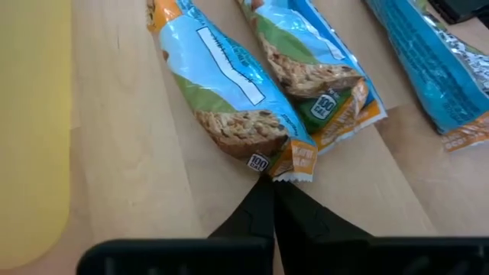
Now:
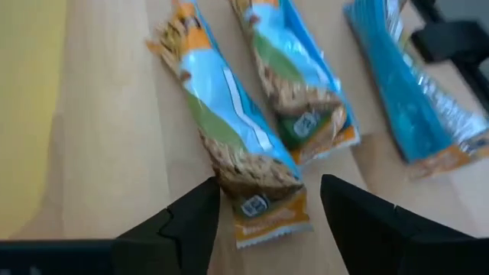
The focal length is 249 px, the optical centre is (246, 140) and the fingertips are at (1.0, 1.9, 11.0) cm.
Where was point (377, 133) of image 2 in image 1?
[403, 106]
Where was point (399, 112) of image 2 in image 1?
[425, 79]
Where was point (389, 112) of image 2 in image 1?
[414, 82]
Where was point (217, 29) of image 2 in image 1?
[220, 20]
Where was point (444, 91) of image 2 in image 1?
[475, 52]
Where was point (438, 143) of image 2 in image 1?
[475, 107]
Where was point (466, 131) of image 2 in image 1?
out of view
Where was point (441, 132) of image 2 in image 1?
[478, 93]
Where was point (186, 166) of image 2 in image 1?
[204, 163]
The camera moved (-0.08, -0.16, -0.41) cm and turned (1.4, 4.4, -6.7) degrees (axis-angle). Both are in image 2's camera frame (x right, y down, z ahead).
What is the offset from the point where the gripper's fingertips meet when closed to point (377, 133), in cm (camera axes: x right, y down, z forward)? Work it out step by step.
In image 1: (403, 106)
Lens distortion: small
Without the rotation = (403, 106) rotated by (-1.4, -4.4, 6.7) degrees = (380, 130)
Disparity in x = 380 − 377 = 3 px, too small to triangulate
Depth by eye ≈ 11.3 cm
Right of the camera = (x − centre x) × depth / focal length = (377 − 246) × 11.3 / 249 = 5.9 cm
Down from the camera = (y − centre y) × depth / focal length = (133 − 140) × 11.3 / 249 = -0.3 cm
From the fingertips = (right, down, depth) − fingertips = (5.9, -0.3, 11.3) − (1.0, 1.9, 11.0) = (4.9, -2.2, 0.3) cm
Between the fingers? no
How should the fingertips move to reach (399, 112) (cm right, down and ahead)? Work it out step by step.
In image 1: (425, 79)
Lens distortion: small
Without the rotation = (425, 79) rotated by (-1.4, -4.4, 6.7) degrees = (402, 107)
Disparity in y = 107 − 112 = -5 px, too small to triangulate
Depth by eye ≈ 11.6 cm
Right of the camera = (x − centre x) × depth / focal length = (399 − 246) × 11.6 / 249 = 7.1 cm
Down from the camera = (y − centre y) × depth / focal length = (112 − 140) × 11.6 / 249 = -1.3 cm
From the fingertips = (right, down, depth) − fingertips = (7.1, -1.3, 11.6) − (1.0, 1.9, 11.0) = (6.1, -3.2, 0.6) cm
Between the fingers? no
